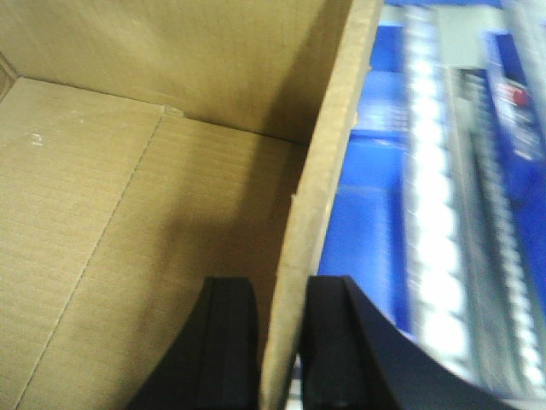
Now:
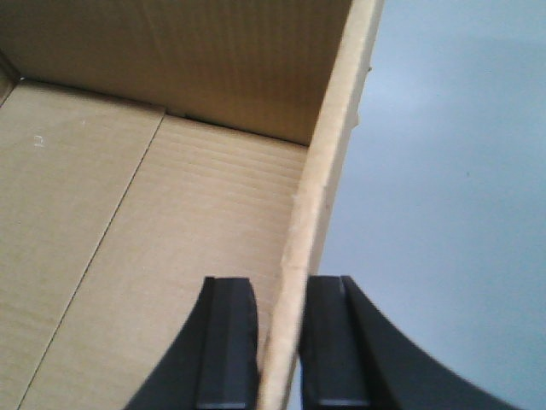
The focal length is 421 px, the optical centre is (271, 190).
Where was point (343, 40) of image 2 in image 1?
[342, 42]
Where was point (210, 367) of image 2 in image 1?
on the gripper
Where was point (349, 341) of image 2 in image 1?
on the gripper
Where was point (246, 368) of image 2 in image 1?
on the gripper
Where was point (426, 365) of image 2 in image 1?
on the gripper
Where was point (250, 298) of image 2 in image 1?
on the gripper
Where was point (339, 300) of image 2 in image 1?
on the gripper
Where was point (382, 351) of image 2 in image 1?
on the gripper
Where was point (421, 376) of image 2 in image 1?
on the gripper
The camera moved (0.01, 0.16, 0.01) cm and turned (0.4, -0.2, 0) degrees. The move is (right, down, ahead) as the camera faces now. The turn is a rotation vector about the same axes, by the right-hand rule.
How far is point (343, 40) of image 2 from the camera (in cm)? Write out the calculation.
Match in image 1: (342, 42)
Lens distortion: small
Corrected for the turn = (342, 42) rotated by (-0.4, 0.2, 0) degrees = (343, 45)
Parallax in y = 45 - 40 = 5 px, too small to triangulate
Depth by eye ~ 13.6 cm
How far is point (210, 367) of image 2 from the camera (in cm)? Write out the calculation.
Match in image 1: it moves with the camera, so can't triangulate
Depth by eye ~ 7.5 cm
